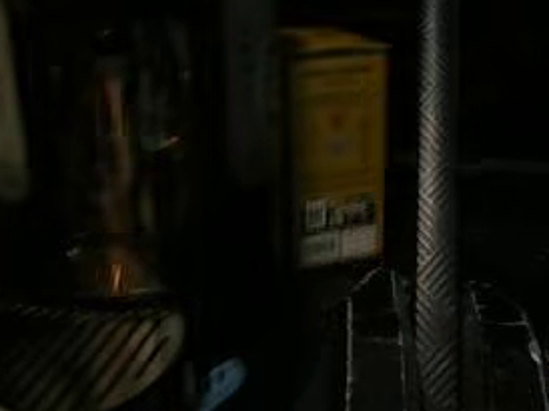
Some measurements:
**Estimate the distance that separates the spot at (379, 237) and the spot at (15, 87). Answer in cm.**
It comes to 24.4 centimeters.

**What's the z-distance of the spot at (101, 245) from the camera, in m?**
0.414 meters or so.

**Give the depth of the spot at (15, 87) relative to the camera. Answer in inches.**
Somewhere near 16.0 inches.

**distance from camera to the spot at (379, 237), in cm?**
Close to 53.5 centimeters.

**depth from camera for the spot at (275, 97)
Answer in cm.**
Close to 45.8 centimeters.

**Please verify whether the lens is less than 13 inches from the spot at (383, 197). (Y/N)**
N

